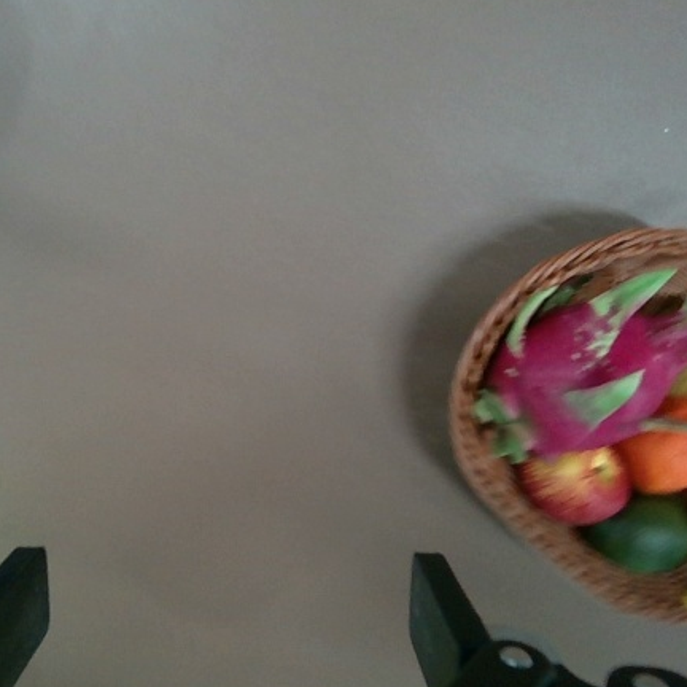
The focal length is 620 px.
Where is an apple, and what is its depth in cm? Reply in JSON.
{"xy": [574, 485], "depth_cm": 43.5}
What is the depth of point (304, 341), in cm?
49.8
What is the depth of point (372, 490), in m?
0.540
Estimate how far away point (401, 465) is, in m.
0.530
